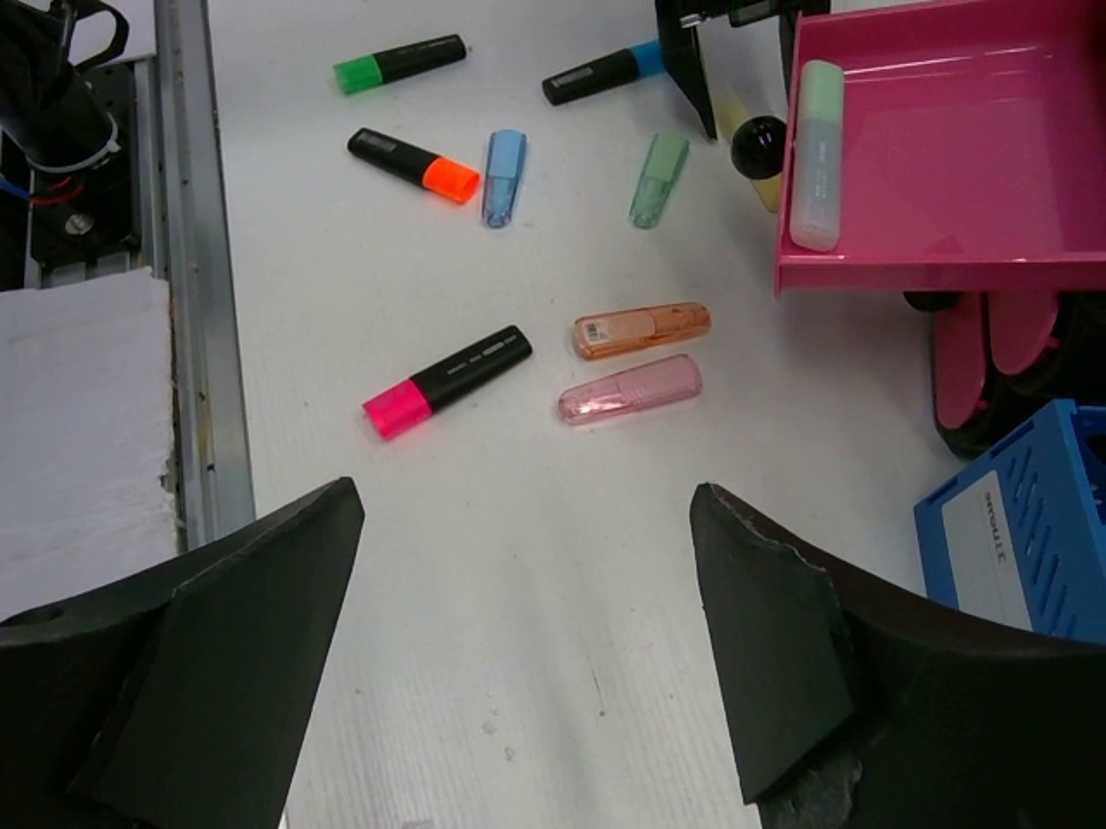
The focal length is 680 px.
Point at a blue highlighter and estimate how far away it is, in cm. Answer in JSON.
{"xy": [631, 64], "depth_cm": 52.2}
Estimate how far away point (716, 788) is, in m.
0.312
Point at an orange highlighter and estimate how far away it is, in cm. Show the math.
Location: (605, 335)
Endpoints: (576, 340), (709, 318)
Size in the image = √((709 − 576)² + (340 − 318)²) = 135 px
Real size ≈ 8.4 cm
Distance from the camera = focal length × real size / size in the image = 680 × 8.4 / 135 = 42.3 cm
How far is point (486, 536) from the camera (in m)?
0.369
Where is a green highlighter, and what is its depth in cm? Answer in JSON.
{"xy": [669, 147], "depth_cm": 48.2}
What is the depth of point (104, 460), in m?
0.392
